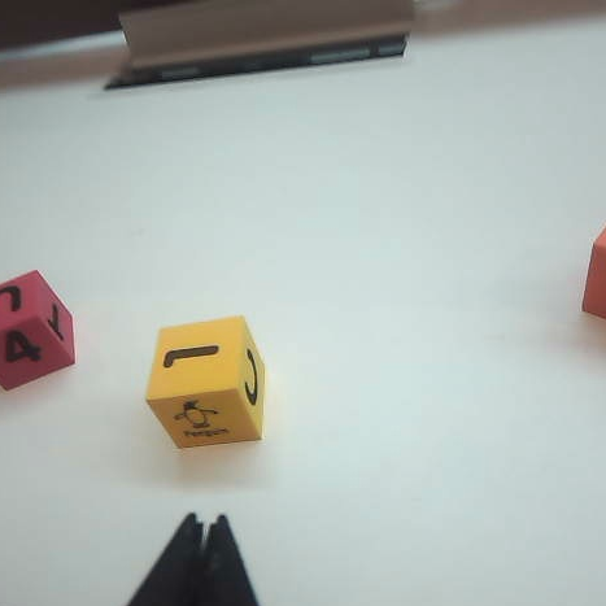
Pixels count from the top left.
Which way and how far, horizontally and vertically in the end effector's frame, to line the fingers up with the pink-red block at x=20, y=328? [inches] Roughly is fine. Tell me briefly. Go 6 in left and 5 in down.
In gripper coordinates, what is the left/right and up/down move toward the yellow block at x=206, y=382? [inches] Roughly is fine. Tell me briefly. It's 1 in left and 4 in down.
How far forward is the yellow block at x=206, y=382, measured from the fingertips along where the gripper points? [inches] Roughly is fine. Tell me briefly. 7 in.
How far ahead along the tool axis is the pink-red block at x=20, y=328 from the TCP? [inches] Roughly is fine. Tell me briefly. 10 in ahead.
